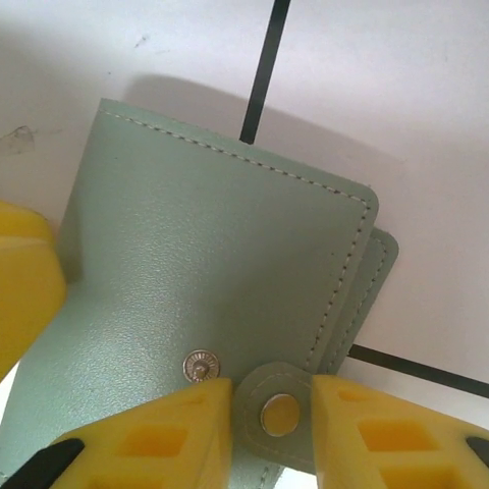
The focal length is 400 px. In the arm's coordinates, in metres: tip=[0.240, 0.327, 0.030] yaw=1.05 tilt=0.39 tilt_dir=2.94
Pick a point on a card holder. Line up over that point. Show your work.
Card holder: pixel (203, 275)
Where the gripper would land: (272, 397)
Offset right in the picture ≈ -0.016 m
Offset up in the picture ≈ 0.029 m
Picture right, in the arm's axes = (cos(yaw), sin(yaw)) = (cos(1.05), sin(1.05)) = (0.498, 0.867)
Picture up, in the arm's axes = (-sin(yaw), cos(yaw)) = (-0.867, 0.498)
Move = offset right × picture right + offset up × picture up = -0.016 × (0.498, 0.867) + 0.029 × (-0.867, 0.498) = (-0.033, 0.001) m
Target = tip + move = (0.240, 0.327) + (-0.033, 0.001) = (0.207, 0.328) m
Distance to move = √((-0.033)² + 0.001²) = 0.033 m
Already lined up (within 0.02 m)? 0.033 ≥ 0.02, so no
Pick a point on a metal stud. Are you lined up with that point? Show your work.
Metal stud: pixel (201, 365)
Where the gripper would land: (272, 397)
Offset right in the picture ≈ -0.017 m
Offset up in the picture ≈ 0.008 m
Picture right, in the arm's axes = (cos(yaw), sin(yaw)) = (cos(1.05), sin(1.05)) = (0.498, 0.867)
Picture up, in the arm's axes = (-sin(yaw), cos(yaw)) = (-0.867, 0.498)
Move = offset right × picture right + offset up × picture up = -0.017 × (0.498, 0.867) + 0.008 × (-0.867, 0.498) = (-0.015, -0.011) m
Target = tip + move = (0.240, 0.327) + (-0.015, -0.011) = (0.225, 0.316) m
Distance to move = √((-0.015)² + (-0.011)²) = 0.019 m
Lined up (within 0.02 m)? 0.019 < 0.02, so yes
